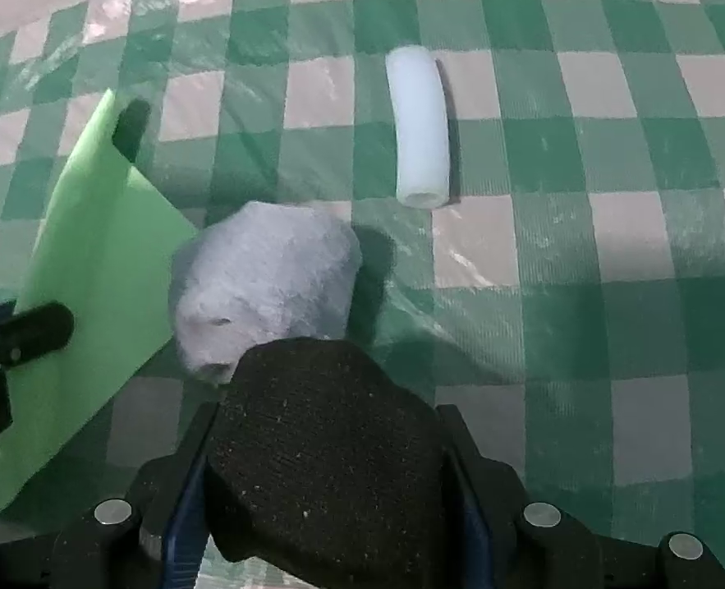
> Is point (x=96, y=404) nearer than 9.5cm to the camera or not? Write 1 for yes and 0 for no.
0
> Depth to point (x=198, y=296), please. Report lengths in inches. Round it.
6in
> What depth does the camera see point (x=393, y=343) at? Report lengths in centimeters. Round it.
17cm
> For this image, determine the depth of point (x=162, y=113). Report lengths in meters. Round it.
0.21m
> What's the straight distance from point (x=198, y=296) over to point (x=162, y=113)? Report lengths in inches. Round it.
5in
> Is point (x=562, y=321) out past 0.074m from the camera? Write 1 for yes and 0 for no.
1
